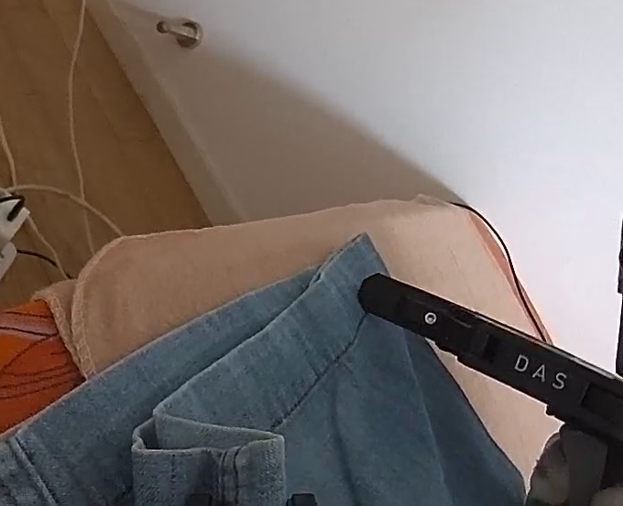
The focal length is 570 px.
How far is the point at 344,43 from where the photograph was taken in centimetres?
74.0

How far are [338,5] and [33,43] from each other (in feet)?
1.513

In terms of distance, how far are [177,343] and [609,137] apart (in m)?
0.622

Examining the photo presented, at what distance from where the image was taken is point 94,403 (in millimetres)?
127

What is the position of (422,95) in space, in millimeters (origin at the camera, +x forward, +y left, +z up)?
(704, -144, 207)

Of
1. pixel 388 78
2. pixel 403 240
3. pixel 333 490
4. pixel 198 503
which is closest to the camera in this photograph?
pixel 198 503

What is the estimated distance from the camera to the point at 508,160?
2.183 ft

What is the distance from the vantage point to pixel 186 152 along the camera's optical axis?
880mm

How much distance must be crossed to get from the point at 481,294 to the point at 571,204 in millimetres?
254

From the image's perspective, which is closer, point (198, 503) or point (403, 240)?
point (198, 503)

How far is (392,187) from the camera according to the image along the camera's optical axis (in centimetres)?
74.0

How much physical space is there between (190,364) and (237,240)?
8.3cm

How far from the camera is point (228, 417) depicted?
0.493 feet

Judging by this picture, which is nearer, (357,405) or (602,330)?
(357,405)

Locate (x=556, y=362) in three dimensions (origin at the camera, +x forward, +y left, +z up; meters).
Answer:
(0.198, -0.094, -0.038)

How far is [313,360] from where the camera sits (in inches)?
7.73

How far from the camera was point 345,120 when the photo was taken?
0.755 m

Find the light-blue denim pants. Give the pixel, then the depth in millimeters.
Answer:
(355, 417), 201 millimeters
